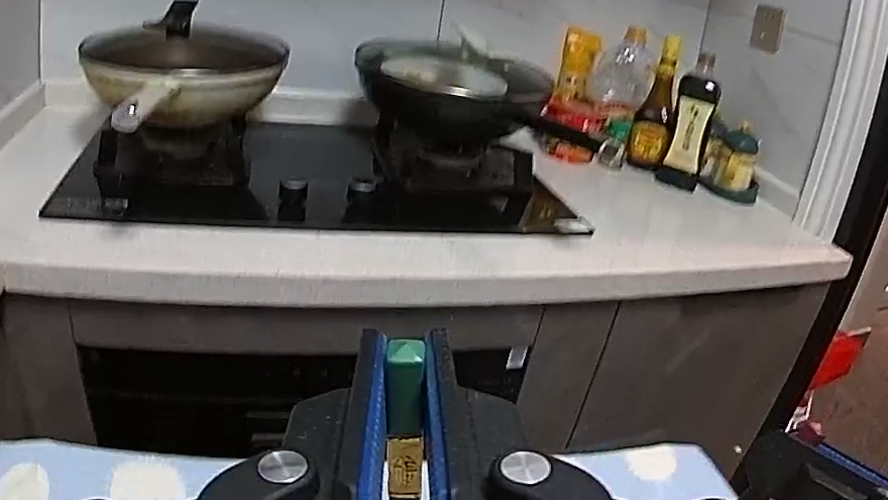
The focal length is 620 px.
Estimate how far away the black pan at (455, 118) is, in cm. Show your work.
Actual span ≈ 14.3 cm
Opposite edges: (473, 148), (484, 57)
Span in the image = √((484 − 473)² + (148 − 57)²) = 92 px
Depth = focal length × actual span / span in the image = 620 × 14.3 / 92 = 96.4 cm
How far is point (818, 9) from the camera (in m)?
0.976
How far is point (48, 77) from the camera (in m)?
1.062
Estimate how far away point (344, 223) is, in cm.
80.0
